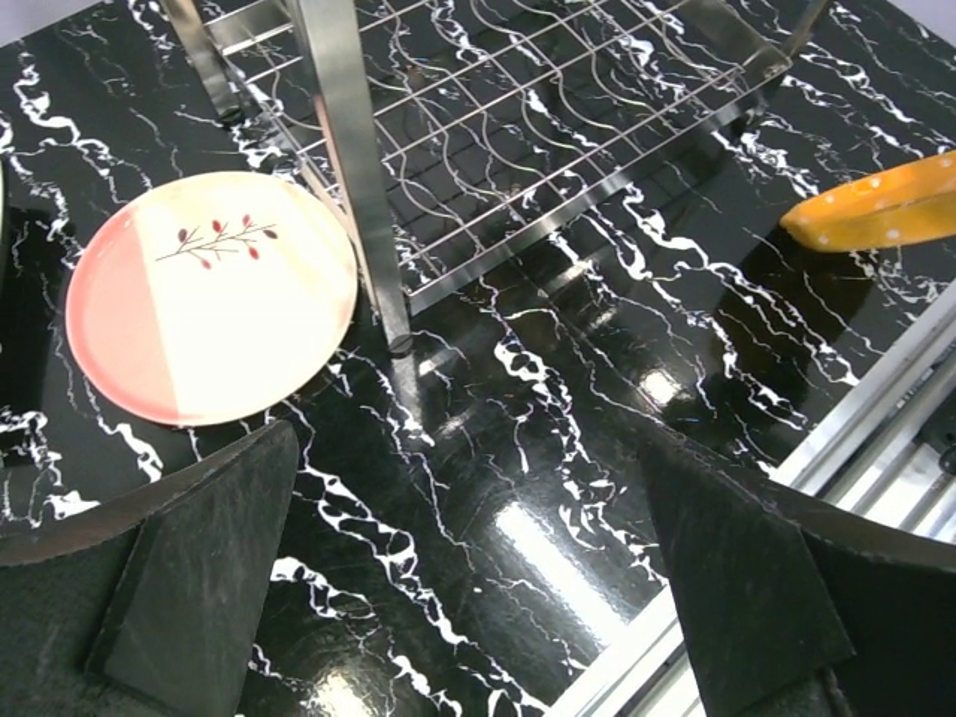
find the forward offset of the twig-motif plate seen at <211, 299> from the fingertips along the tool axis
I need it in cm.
23.4 cm.

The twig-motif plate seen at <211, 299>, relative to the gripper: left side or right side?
Left.

